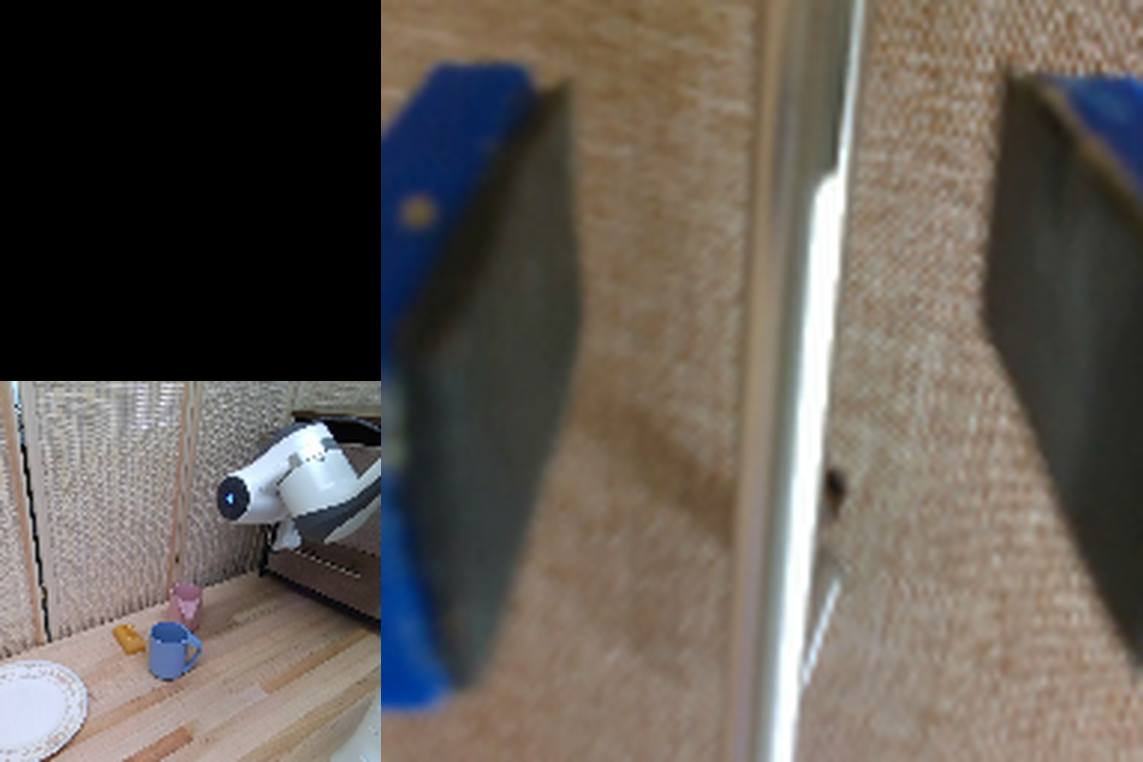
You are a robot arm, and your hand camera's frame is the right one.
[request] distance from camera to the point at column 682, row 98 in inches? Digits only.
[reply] 11.3
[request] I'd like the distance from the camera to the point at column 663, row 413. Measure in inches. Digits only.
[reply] 12.8
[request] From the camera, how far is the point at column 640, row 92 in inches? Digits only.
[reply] 11.4
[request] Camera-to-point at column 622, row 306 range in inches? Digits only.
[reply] 12.4
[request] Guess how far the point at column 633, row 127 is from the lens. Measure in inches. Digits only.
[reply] 11.5
